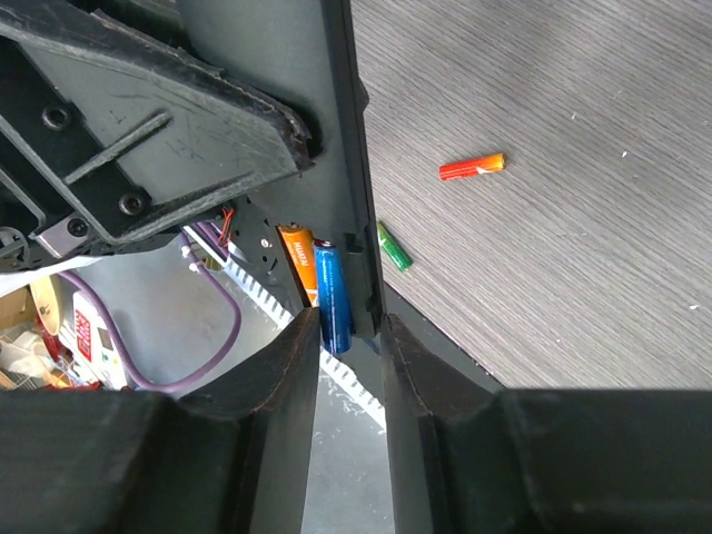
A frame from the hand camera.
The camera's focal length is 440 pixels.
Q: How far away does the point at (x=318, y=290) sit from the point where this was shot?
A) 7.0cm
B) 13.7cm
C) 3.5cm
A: B) 13.7cm
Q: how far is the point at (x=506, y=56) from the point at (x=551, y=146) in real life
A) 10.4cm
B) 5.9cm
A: B) 5.9cm
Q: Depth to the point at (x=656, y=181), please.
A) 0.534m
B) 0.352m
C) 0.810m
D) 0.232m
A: D) 0.232m
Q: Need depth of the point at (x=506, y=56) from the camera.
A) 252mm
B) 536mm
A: A) 252mm
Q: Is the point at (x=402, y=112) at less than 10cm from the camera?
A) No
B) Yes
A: A) No
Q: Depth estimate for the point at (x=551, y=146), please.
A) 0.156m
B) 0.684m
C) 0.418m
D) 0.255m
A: D) 0.255m
